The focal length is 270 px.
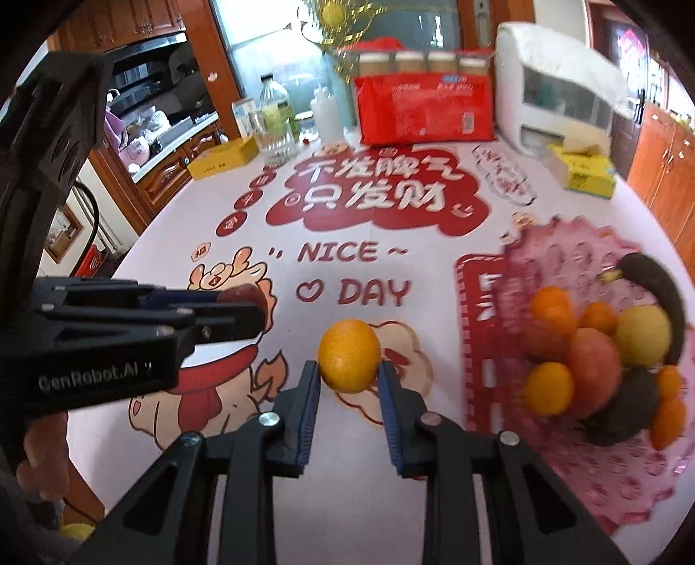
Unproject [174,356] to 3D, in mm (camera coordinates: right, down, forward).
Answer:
(-50, 17, 64)

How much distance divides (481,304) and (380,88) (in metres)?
0.415

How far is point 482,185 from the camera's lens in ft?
1.127

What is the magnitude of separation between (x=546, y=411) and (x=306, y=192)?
41.4 cm

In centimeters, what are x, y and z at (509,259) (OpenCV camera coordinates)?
(12.0, -3.0, 17.0)

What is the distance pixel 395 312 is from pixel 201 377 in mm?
206

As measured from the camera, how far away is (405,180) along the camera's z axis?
0.376 m

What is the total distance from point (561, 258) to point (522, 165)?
30.5cm

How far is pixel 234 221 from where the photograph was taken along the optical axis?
391mm

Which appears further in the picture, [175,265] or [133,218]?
[133,218]

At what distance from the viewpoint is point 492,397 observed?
0.590 feet

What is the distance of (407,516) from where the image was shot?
0.140 meters

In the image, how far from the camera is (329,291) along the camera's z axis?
0.887 ft

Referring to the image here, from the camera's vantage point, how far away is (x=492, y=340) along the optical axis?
208mm

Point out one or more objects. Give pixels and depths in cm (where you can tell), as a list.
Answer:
- yellow tissue box (582, 172)
- pink fruit tray (577, 248)
- glass (274, 139)
- white appliance (560, 87)
- red package (424, 109): 39.2 cm
- brown fruit (239, 296): 13.7 cm

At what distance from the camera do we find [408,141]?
450mm

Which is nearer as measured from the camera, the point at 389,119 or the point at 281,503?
the point at 281,503

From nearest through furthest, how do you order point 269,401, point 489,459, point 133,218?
point 489,459 < point 269,401 < point 133,218
